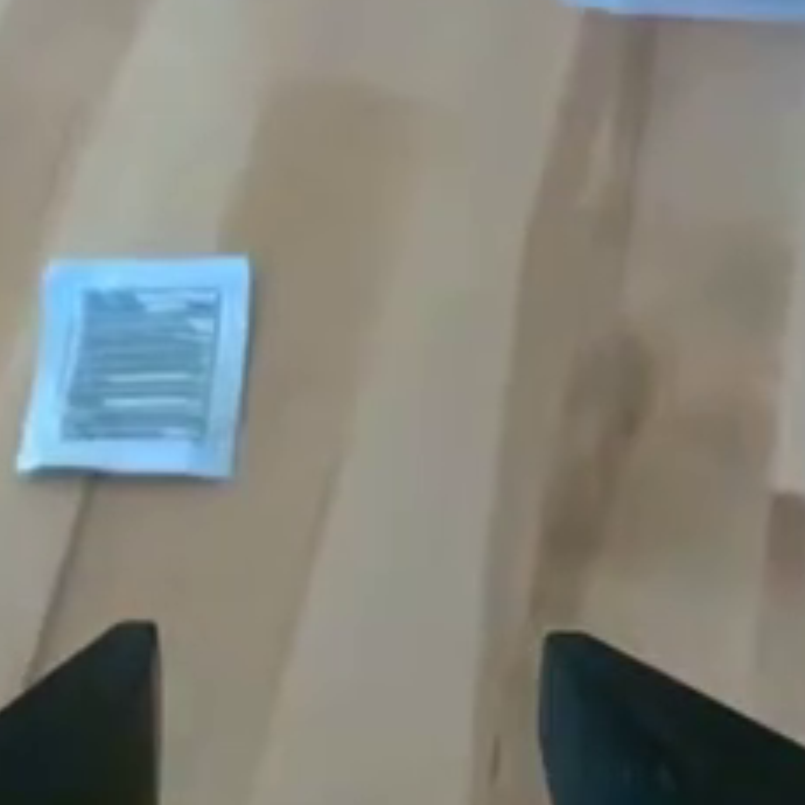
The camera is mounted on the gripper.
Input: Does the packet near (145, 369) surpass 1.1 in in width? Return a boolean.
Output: true
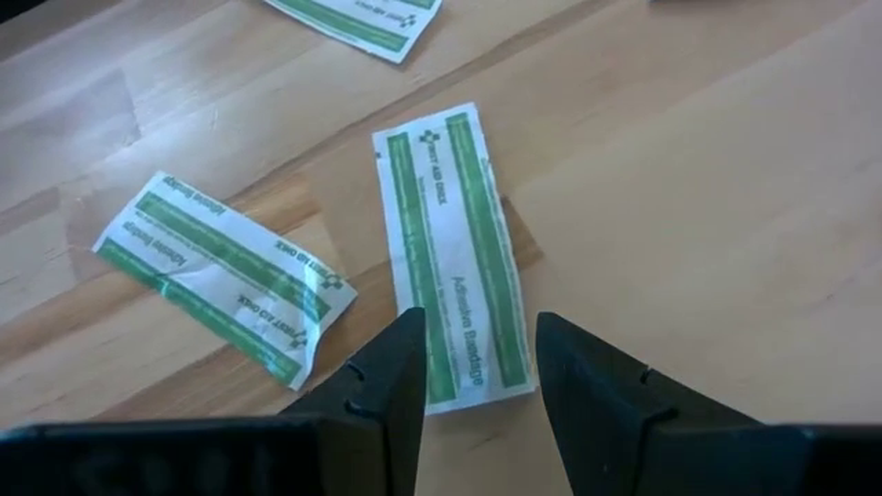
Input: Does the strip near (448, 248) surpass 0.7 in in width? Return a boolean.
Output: true
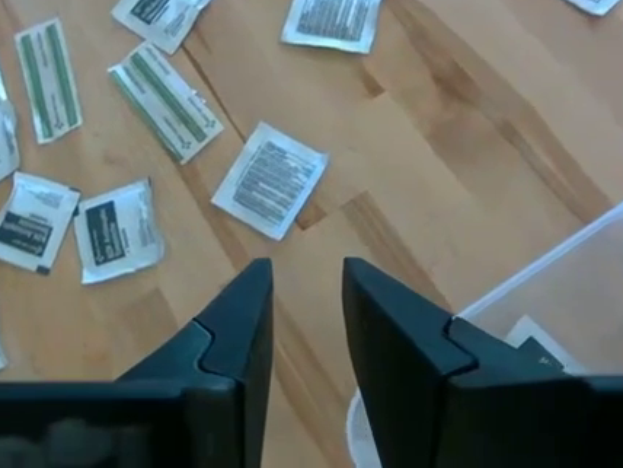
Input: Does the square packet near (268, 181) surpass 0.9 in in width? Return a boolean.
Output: true
